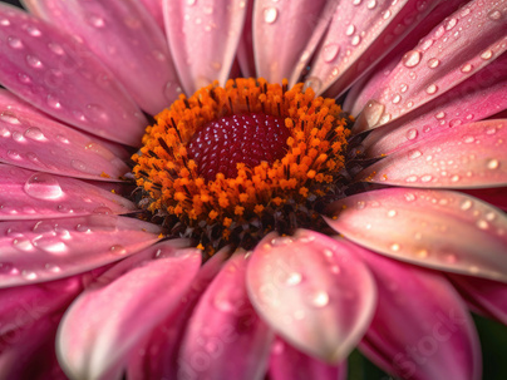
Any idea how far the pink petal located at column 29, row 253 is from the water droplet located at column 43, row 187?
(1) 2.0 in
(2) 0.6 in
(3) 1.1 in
(2) 0.6 in
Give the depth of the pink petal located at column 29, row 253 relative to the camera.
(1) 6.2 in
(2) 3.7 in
(2) 3.7 in
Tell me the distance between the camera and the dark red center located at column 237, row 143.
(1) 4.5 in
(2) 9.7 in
(1) 4.5 in
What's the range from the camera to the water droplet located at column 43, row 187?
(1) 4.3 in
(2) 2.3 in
(1) 4.3 in
